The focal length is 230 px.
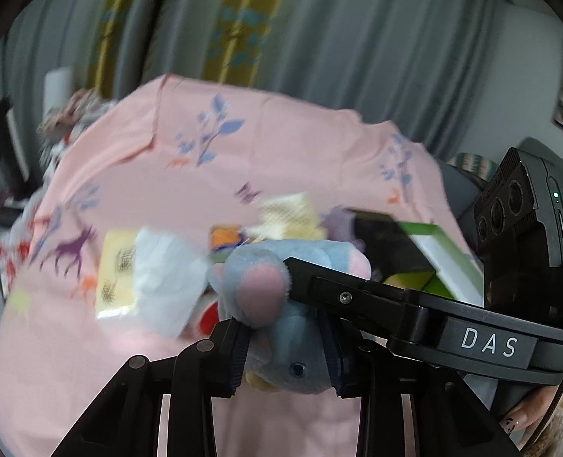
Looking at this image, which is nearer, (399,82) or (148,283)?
(148,283)

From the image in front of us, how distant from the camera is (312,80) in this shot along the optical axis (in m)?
0.891

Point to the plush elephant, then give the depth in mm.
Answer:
(289, 346), 100 mm

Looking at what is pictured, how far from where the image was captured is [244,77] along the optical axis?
841 millimetres

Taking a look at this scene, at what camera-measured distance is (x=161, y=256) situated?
230mm

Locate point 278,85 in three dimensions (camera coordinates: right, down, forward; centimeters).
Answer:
(-1.8, -61.2, 87.0)

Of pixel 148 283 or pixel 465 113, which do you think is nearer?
pixel 148 283

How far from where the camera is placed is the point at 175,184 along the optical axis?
440 millimetres

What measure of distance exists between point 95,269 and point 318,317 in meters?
0.287

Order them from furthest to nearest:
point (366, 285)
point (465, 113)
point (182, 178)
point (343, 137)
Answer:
point (465, 113) → point (343, 137) → point (182, 178) → point (366, 285)

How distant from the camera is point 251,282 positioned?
0.296 feet

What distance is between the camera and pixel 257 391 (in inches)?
7.67

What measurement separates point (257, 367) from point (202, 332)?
13.1cm

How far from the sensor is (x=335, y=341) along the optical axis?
7.9 centimetres

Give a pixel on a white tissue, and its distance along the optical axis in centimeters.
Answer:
(167, 277), 21.6 centimeters

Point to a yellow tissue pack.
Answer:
(116, 273)

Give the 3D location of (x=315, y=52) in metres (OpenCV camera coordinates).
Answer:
(0.143, -0.773, 0.806)

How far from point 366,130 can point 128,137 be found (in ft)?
2.335

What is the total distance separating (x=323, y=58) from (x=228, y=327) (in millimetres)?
1105

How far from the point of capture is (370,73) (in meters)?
0.902
